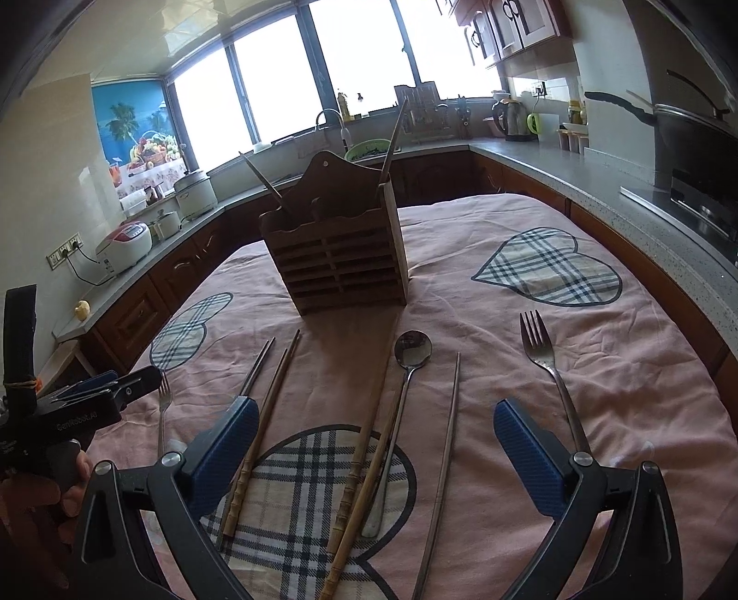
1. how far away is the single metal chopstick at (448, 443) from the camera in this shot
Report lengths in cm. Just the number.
17.1
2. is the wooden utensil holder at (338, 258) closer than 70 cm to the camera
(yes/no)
Yes.
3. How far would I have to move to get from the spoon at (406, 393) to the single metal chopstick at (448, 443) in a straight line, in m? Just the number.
0.055
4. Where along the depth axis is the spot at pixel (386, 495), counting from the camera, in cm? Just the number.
15.4
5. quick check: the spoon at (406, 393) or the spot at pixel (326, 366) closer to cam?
spoon at (406, 393)
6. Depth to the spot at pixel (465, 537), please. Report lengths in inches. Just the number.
4.7
